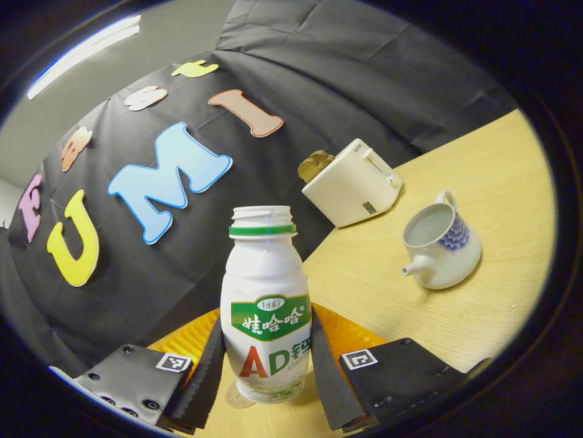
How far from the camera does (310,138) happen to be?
2.221 ft

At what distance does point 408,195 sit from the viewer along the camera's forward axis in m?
0.37

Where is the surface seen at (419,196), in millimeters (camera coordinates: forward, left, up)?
(331, -264, 52)

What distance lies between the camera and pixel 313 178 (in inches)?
18.91

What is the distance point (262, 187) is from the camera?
582 mm

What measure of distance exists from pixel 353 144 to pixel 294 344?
42.7 centimetres

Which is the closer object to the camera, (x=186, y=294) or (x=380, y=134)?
(x=186, y=294)

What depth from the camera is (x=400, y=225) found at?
12.75 inches

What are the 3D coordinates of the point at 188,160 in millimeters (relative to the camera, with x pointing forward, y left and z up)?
(522, 316, 213)

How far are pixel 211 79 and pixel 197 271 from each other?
945mm

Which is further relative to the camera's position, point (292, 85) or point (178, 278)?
point (292, 85)

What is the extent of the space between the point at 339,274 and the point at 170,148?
64.2cm

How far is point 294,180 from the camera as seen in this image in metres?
0.62

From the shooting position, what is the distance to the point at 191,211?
0.51m

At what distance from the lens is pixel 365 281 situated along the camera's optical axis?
0.917 ft

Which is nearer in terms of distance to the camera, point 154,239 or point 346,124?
point 154,239

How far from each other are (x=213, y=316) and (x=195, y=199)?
487 millimetres

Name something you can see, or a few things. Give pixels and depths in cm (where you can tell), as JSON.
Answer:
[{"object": "white teapot", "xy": [442, 243]}, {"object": "water bottle", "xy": [267, 286]}, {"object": "toaster", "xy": [353, 188], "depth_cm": 40.3}]
